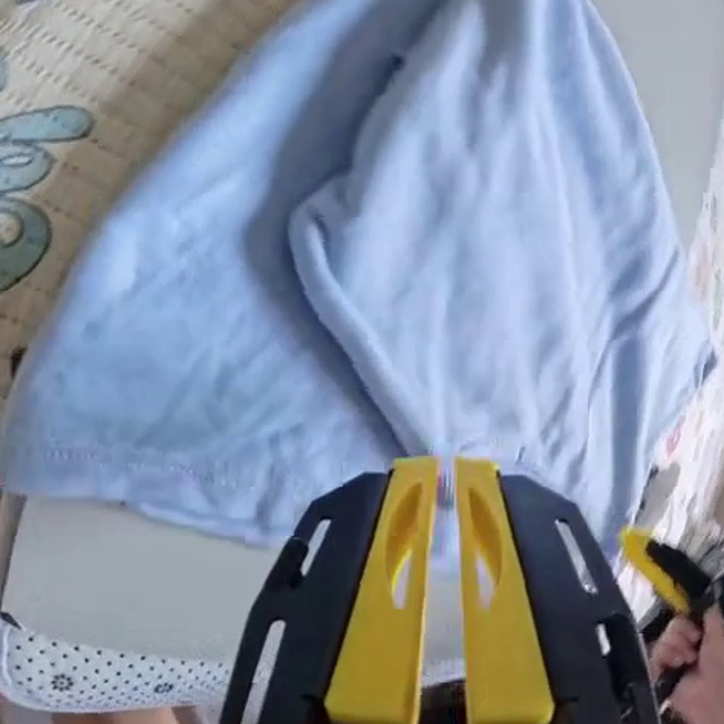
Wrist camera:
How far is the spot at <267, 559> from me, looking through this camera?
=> approximately 6.8 in
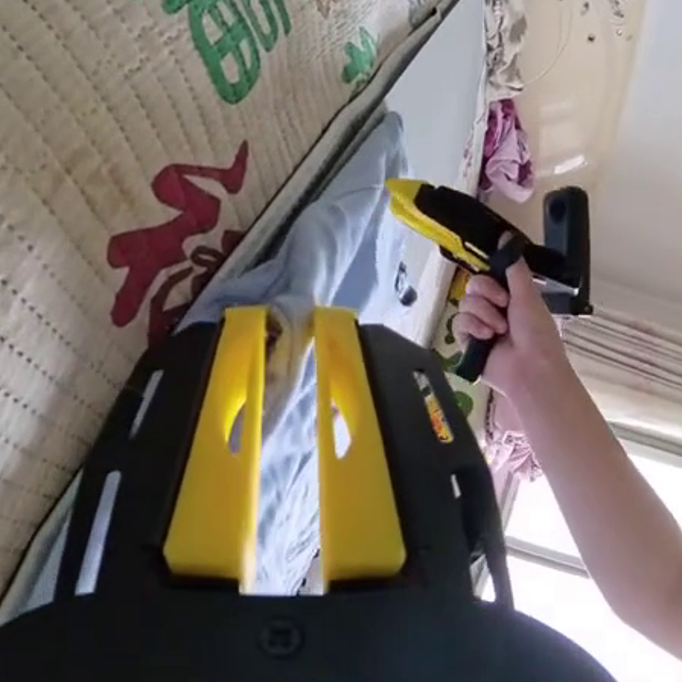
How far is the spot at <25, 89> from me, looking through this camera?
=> approximately 3.5 in
